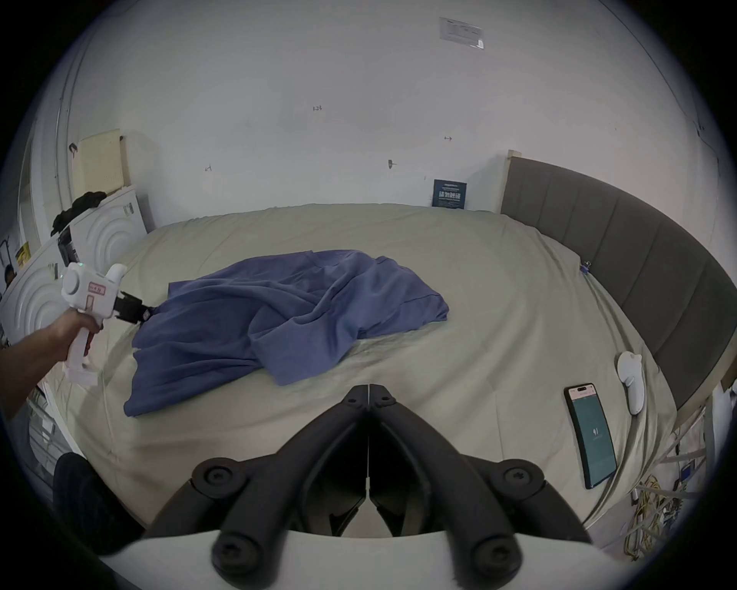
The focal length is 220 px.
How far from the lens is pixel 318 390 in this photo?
243 mm

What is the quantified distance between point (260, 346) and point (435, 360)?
22.8 cm

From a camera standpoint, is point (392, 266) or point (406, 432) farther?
point (392, 266)

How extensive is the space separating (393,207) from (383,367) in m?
0.774

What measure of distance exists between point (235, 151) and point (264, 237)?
68.2cm

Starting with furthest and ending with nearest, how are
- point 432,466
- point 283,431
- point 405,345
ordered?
point 405,345 → point 283,431 → point 432,466

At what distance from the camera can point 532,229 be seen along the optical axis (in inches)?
25.44

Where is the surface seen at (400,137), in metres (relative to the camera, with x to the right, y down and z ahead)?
(0.144, -0.726, 0.827)

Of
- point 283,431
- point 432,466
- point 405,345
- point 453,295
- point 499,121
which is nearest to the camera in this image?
point 432,466

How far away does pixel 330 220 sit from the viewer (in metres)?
0.718

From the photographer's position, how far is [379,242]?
0.557 metres

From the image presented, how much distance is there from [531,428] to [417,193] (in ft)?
3.439

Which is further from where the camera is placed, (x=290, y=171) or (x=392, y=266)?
(x=290, y=171)

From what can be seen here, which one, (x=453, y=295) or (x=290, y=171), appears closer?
(x=453, y=295)

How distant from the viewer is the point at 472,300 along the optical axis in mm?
370

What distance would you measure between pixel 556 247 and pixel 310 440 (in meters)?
0.795

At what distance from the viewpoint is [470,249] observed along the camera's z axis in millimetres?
535

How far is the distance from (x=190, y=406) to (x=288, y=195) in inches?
40.61

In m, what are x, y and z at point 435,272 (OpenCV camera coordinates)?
(0.140, -0.048, 0.444)

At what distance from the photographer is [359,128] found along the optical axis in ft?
2.630

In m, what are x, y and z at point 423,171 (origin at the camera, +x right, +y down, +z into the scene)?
(0.263, -0.598, 0.926)

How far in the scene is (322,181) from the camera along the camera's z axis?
0.948 metres

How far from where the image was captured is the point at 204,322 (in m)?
0.299
